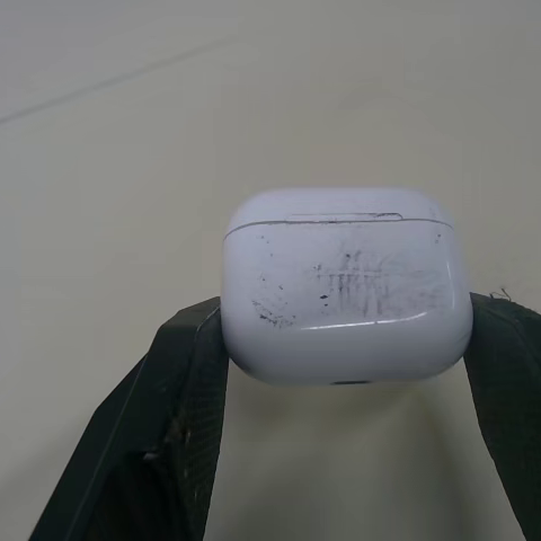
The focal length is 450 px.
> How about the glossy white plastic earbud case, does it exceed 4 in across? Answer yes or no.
No.
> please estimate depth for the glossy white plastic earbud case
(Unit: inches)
3.3
